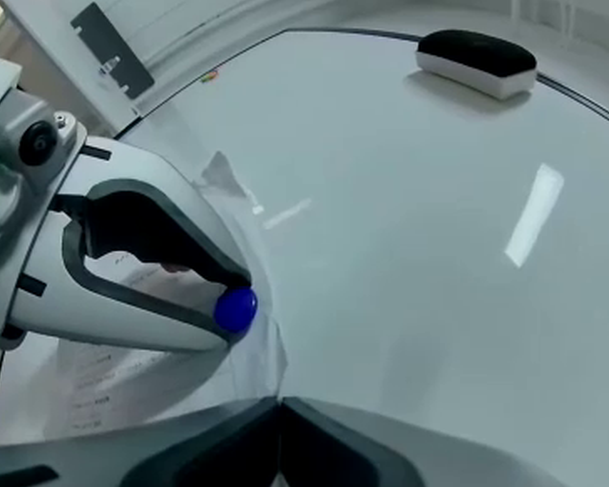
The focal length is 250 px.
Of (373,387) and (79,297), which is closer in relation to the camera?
(79,297)

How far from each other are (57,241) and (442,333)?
16.7 centimetres

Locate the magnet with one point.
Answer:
(235, 307)

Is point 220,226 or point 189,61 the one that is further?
point 189,61

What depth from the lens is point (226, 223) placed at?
0.195 m

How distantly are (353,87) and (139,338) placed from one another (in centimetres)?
30.0

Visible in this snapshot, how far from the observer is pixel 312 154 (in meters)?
0.209

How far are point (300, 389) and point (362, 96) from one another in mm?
265

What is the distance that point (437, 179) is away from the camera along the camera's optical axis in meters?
0.150

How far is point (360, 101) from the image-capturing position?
9.33 inches

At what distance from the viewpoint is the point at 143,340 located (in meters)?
0.089

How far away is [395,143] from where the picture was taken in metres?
0.183

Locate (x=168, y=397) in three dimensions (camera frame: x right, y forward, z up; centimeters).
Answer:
(-8.2, 12.2, -9.3)

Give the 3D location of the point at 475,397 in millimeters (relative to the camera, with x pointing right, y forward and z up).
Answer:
(70, 80, -58)

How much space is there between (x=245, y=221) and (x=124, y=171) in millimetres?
96

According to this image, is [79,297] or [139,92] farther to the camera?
[139,92]

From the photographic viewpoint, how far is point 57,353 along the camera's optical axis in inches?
7.16

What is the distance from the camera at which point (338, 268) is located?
0.137m
